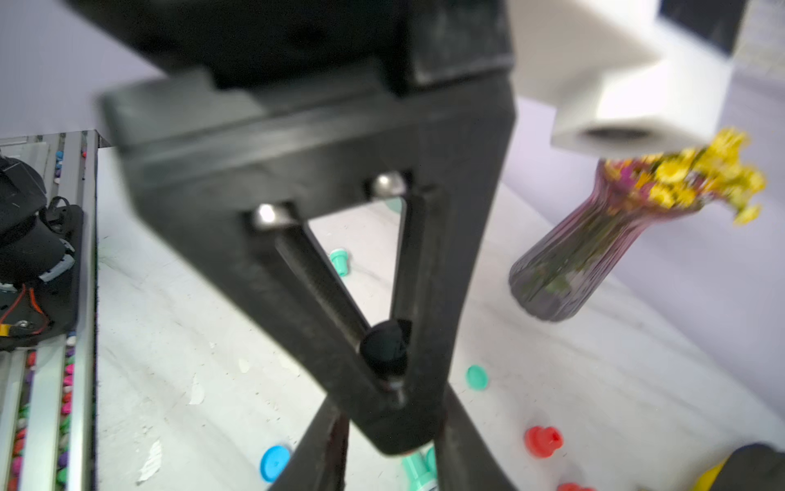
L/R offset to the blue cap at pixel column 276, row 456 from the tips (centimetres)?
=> 10.8 cm left
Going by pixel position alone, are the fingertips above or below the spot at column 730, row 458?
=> above
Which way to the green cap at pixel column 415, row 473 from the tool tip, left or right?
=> right
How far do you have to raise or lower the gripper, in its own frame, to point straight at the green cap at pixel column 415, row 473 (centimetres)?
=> 21.0 cm down
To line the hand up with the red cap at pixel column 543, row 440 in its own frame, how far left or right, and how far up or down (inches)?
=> 6.3 in right; 8.4 in down
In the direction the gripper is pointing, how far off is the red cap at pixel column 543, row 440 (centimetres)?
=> around 10.7 cm
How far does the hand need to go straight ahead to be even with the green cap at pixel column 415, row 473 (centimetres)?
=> around 7.7 cm
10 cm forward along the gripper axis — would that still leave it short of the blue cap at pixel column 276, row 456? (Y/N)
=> N
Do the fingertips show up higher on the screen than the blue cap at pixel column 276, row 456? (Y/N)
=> Y
